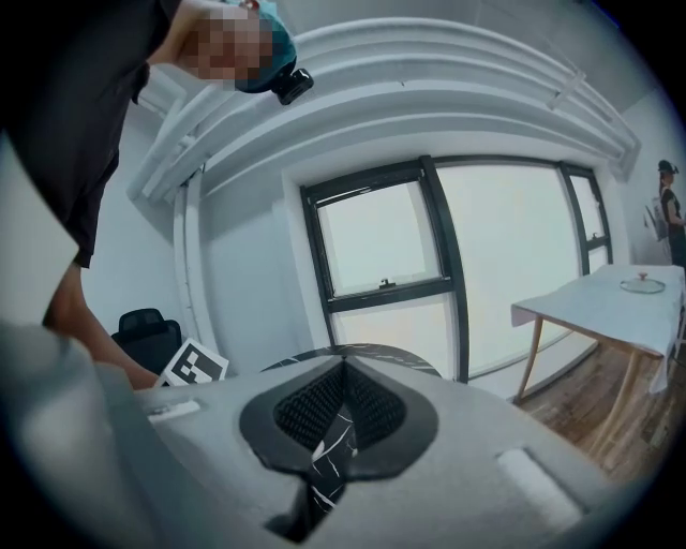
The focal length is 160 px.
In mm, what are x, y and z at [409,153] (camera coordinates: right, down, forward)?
(431, -798, 871)

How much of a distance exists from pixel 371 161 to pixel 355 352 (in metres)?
1.140

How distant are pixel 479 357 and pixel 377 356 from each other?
3.267 ft

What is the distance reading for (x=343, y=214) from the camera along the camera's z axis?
3.641 ft

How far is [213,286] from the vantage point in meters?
0.972

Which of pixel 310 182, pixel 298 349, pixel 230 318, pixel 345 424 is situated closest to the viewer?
pixel 345 424

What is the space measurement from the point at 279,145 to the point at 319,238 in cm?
69.0

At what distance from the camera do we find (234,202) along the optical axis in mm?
913

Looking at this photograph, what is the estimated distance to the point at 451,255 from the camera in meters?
0.906

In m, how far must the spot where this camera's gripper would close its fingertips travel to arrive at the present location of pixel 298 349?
0.874

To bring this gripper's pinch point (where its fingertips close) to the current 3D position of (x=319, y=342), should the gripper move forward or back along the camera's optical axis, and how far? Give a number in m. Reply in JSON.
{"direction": "forward", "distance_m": 0.813}

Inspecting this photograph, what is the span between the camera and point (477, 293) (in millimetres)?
943

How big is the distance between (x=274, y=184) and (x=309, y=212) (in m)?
0.310

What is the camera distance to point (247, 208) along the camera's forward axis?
0.891 meters

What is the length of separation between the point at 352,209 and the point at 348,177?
23.2 centimetres

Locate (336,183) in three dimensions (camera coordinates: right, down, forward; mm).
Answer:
(-58, -646, 1051)

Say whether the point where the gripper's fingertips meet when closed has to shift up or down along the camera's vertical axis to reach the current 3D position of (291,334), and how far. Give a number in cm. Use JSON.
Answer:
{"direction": "down", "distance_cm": 28.1}

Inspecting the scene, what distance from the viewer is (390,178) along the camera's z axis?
97.1 cm

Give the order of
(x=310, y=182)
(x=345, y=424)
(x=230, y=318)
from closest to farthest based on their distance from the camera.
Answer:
(x=345, y=424) < (x=230, y=318) < (x=310, y=182)

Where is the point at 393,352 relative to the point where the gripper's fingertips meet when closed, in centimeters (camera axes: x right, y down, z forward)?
(22.7, 28.9, 55.3)

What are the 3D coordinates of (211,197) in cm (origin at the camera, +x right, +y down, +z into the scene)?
(-101.3, -59.2, 95.9)

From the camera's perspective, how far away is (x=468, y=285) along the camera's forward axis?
954 millimetres

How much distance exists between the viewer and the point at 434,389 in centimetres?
6.1

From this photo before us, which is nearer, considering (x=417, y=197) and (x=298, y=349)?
(x=298, y=349)

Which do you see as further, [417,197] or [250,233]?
[417,197]

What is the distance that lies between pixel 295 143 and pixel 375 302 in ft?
3.789
